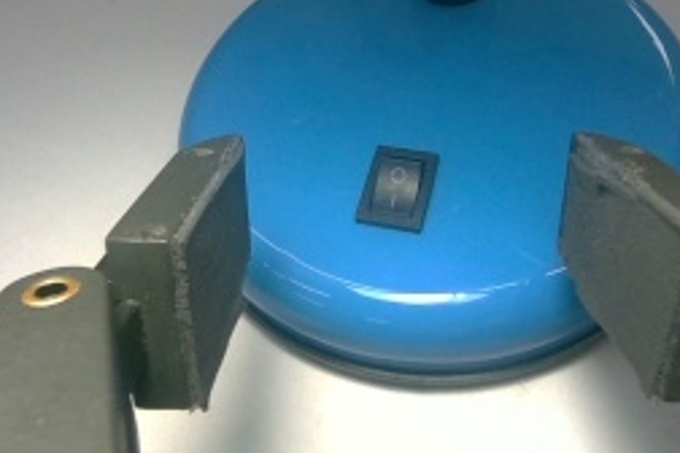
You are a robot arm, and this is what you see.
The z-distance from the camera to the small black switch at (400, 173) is 139 millimeters.
